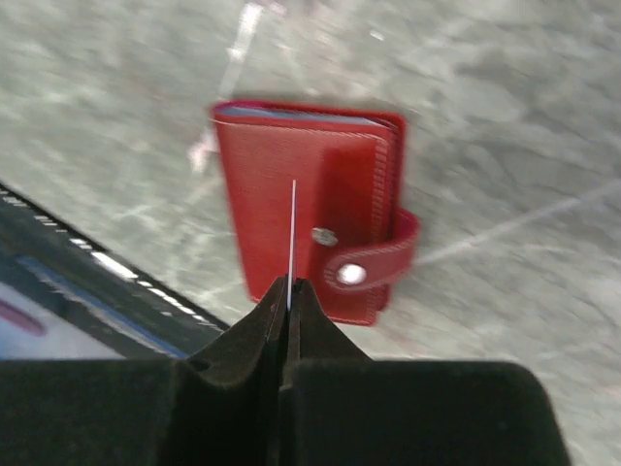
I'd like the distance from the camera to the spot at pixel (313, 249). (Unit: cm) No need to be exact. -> 19 cm.
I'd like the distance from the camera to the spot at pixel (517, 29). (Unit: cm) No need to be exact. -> 13 cm.
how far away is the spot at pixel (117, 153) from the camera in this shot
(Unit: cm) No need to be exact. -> 22 cm.
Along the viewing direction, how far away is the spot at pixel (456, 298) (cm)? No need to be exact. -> 20 cm.
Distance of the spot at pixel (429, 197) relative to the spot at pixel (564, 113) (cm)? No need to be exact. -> 6 cm.
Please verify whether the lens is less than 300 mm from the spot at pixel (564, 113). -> Yes.
